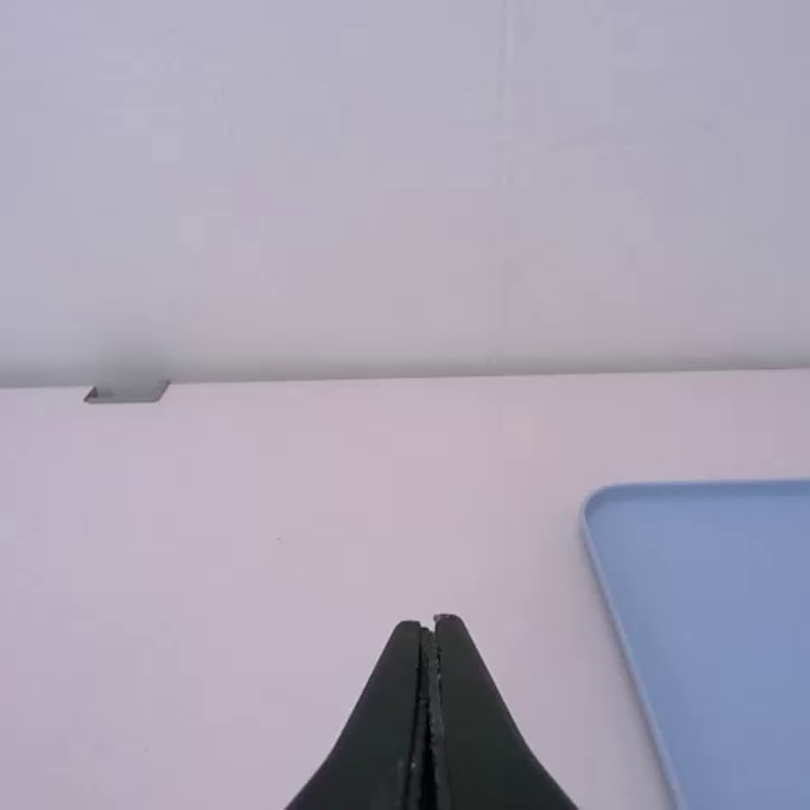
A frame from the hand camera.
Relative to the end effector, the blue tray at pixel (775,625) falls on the right.
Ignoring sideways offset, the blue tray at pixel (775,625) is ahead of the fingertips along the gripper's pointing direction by 0.187m.
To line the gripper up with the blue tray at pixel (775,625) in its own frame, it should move 0.179m right and 0.173m down.
